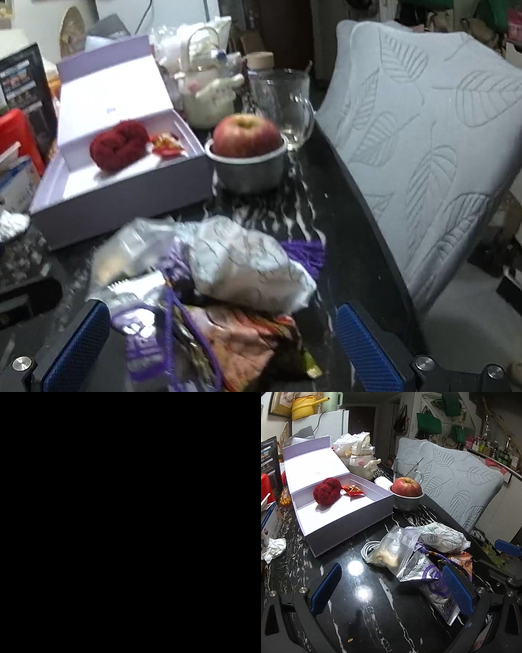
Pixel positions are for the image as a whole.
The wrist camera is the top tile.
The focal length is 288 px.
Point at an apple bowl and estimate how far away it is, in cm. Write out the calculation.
Pixel: (248, 170)
Edge pixels: (213, 167), (285, 163)
Size in pixels = √((285 − 213)² + (167 − 163)²) = 72 px
True size ≈ 8.1 cm
Distance = focal length × true size / size in pixels = 288 × 8.1 / 72 = 32.4 cm
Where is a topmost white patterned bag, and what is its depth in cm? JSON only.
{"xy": [244, 269], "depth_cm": 16.9}
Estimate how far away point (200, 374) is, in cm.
14.6
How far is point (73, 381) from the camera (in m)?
0.07
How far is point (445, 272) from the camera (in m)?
0.28
